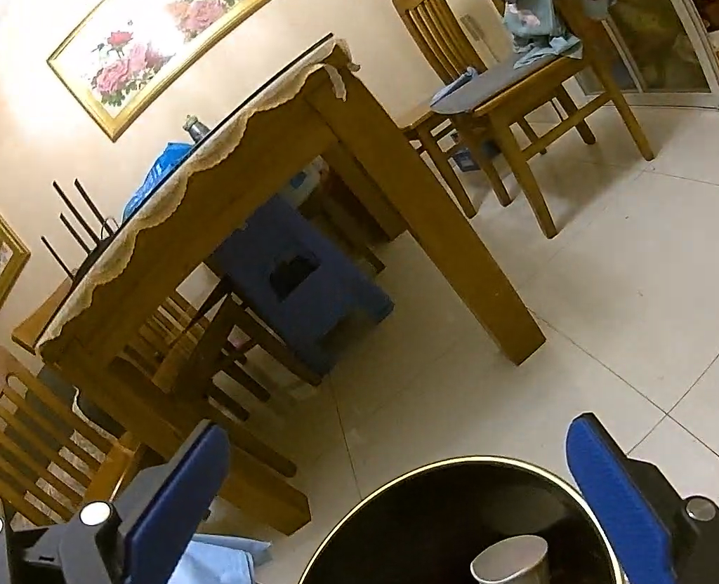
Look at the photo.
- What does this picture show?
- It shows a tilted view of a dining area with a wooden table and chairs on a pale tiled floor, with a gripper and a round black object at the bottom.
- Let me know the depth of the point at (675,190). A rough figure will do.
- Around 91 cm.
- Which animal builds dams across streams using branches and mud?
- The beaver
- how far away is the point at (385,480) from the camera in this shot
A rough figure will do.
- Close to 95 cm.
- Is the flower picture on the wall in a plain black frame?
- No, its frame is gold.
